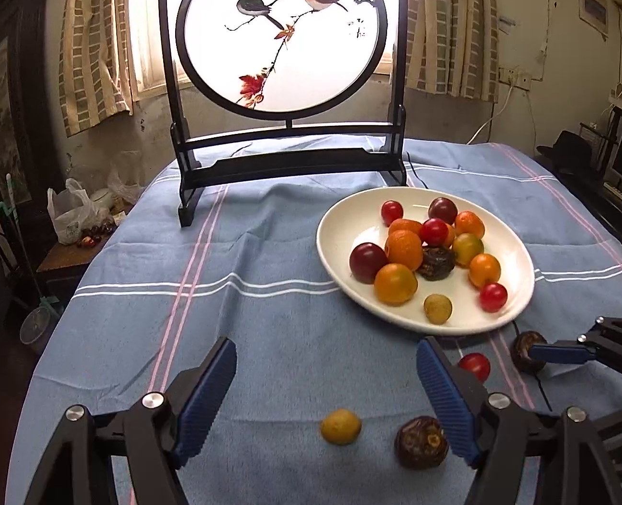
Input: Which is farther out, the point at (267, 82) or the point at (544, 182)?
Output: point at (544, 182)
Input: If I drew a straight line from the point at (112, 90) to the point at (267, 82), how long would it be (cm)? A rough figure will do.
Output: 79
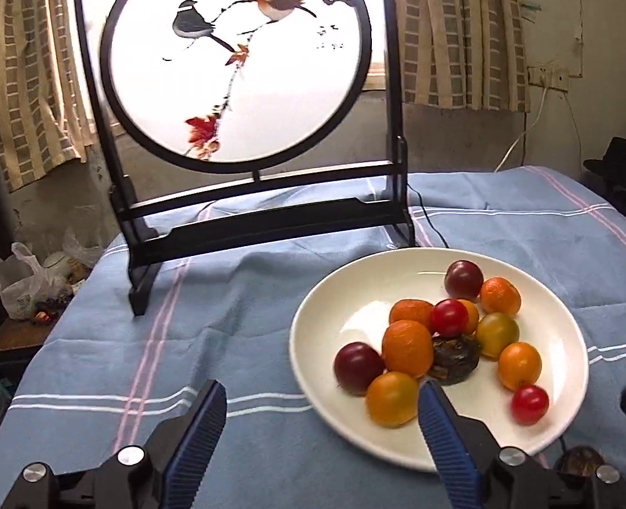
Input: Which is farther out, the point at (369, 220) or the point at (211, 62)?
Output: point at (369, 220)
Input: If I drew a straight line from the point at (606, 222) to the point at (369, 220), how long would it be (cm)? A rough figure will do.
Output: 41
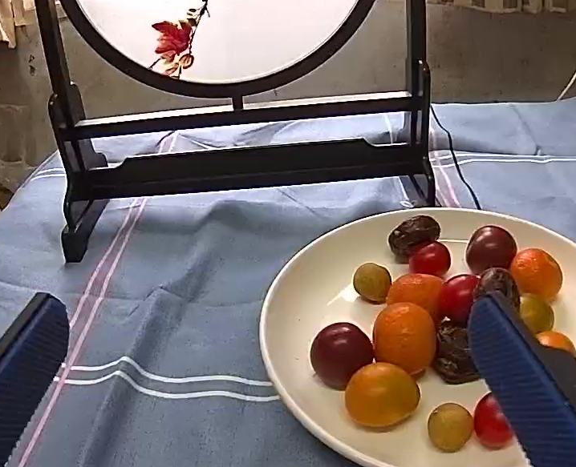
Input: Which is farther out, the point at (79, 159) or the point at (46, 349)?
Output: point at (79, 159)
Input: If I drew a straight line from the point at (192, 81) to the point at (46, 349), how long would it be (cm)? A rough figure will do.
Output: 36
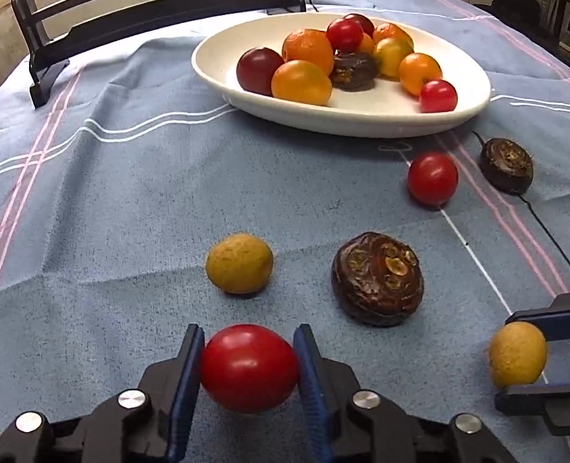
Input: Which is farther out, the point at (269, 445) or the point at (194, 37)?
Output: point at (194, 37)
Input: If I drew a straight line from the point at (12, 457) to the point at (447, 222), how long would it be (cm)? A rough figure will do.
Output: 21
